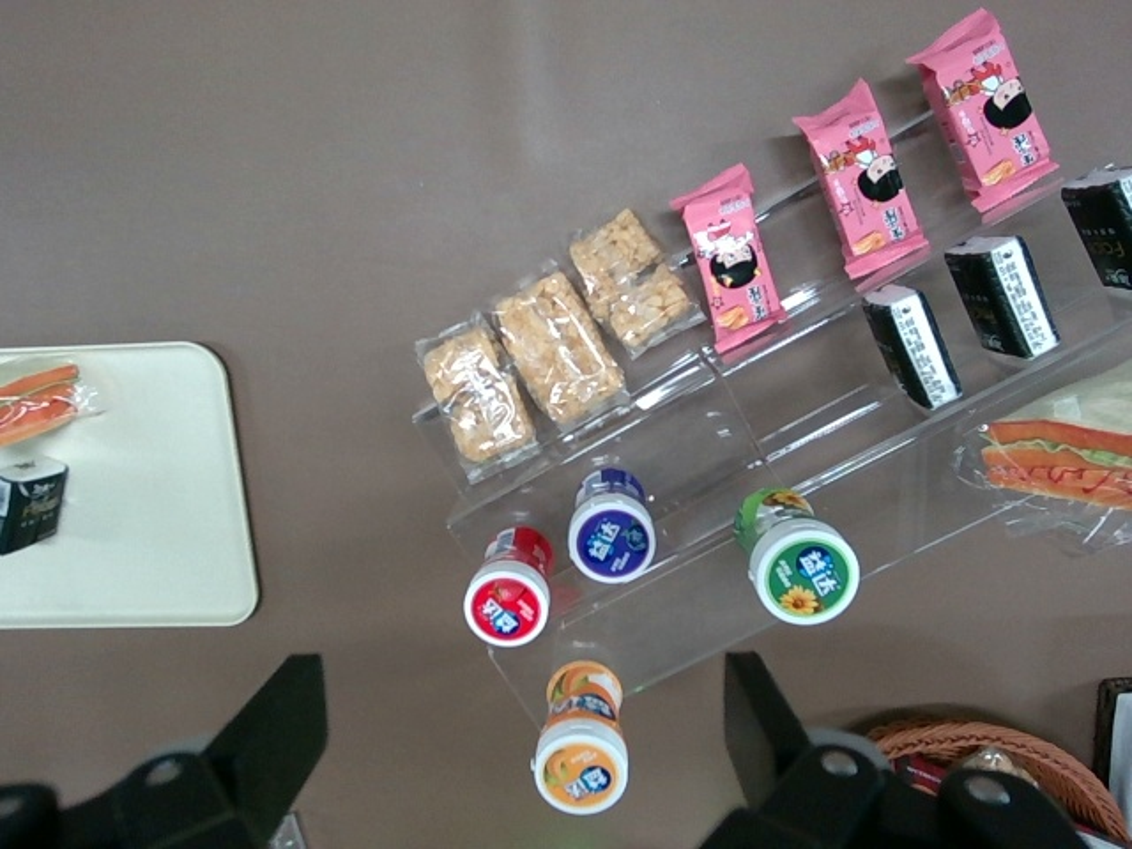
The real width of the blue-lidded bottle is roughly 52 millimeters.
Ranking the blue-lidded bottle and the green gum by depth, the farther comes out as the blue-lidded bottle.
